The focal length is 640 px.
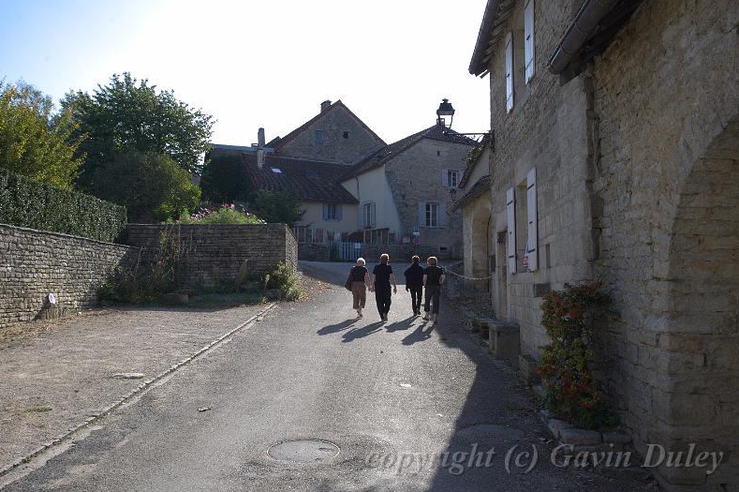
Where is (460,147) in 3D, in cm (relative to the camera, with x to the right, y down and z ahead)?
(528, -572, 3712)

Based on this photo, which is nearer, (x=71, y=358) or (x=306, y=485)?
(x=306, y=485)

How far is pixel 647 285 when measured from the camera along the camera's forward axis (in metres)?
5.10

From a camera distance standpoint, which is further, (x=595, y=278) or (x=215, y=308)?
(x=215, y=308)

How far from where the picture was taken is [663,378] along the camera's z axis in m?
4.81

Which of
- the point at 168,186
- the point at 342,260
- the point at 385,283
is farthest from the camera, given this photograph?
the point at 342,260

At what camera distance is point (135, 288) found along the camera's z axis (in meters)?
16.5

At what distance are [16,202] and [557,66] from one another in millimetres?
10959

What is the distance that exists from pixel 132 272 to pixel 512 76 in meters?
11.8

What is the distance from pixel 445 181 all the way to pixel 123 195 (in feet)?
60.8

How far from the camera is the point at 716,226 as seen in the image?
15.0 feet

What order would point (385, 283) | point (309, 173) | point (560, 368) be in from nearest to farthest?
1. point (560, 368)
2. point (385, 283)
3. point (309, 173)

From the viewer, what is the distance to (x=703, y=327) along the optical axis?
4698mm

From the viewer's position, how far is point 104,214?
674 inches

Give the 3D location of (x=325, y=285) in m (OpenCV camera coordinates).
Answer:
(-1.47, 1.31, 21.28)

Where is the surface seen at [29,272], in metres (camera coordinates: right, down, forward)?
(-6.68, 0.51, 12.54)

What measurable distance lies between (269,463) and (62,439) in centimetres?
198

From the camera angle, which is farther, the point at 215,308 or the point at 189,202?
the point at 189,202

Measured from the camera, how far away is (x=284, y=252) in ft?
60.9

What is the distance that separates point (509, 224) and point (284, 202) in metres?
22.2

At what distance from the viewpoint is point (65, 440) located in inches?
224

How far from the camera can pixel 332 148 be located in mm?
42462

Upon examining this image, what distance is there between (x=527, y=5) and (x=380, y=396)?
5.84 meters
